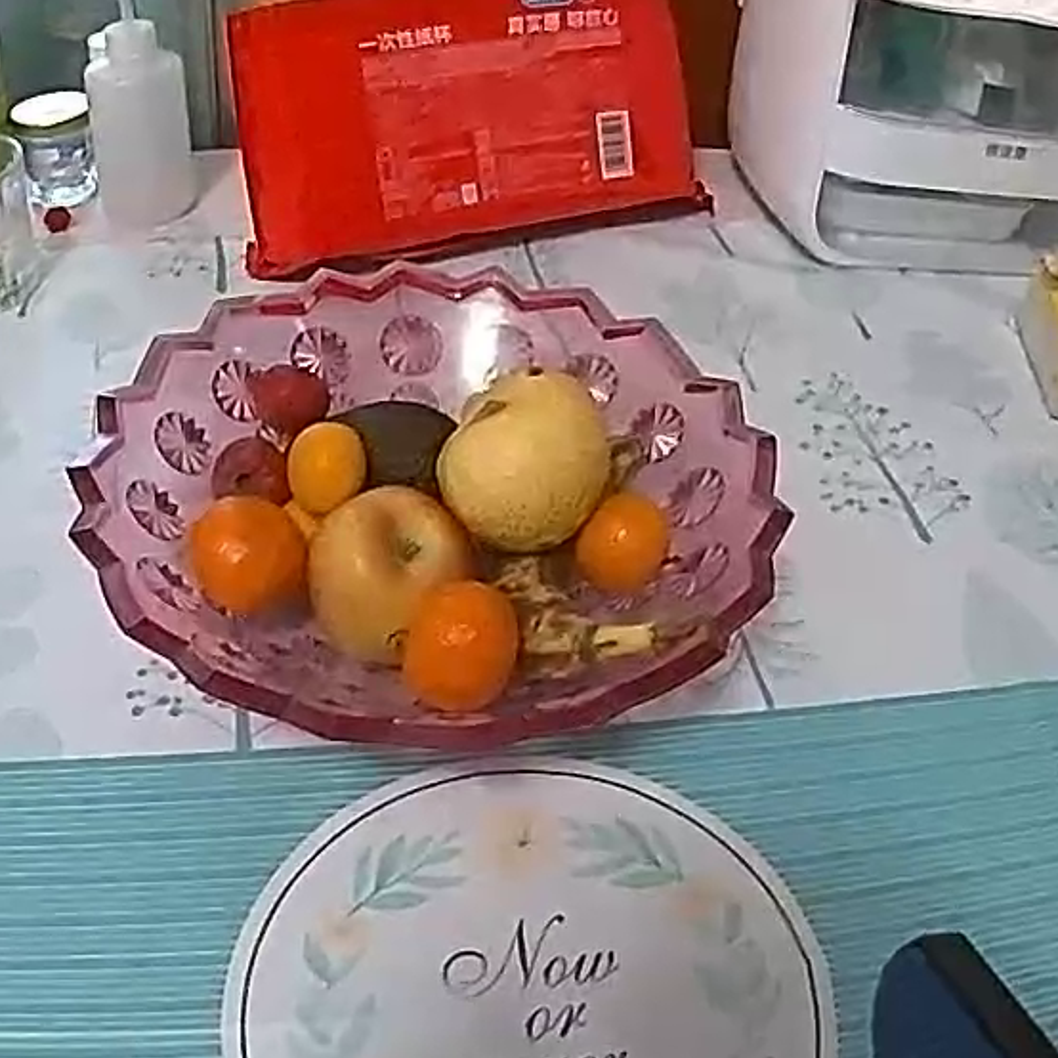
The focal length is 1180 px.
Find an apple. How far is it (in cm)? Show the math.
Location: (388, 570)
Endpoints: (322, 635), (435, 503)
Apparent size = √((435 - 322)² + (635 - 503)²) = 174 px
True size ≈ 6.5 cm
Distance = focal length × true size / apparent size = 1180 × 6.5 / 174 = 44.1 cm
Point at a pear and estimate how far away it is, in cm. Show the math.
Location: (526, 459)
Endpoints: (468, 529), (591, 391)
Apparent size = √((591 - 468)² + (529 - 391)²) = 185 px
True size ≈ 7.1 cm
Distance = focal length × true size / apparent size = 1180 × 7.1 / 185 = 45.3 cm
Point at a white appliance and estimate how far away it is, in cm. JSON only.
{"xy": [961, 35], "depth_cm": 56.1}
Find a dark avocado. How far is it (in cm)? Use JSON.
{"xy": [402, 445], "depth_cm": 47.5}
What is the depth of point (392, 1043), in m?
0.362
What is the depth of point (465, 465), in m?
0.431
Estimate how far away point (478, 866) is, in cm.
40.7
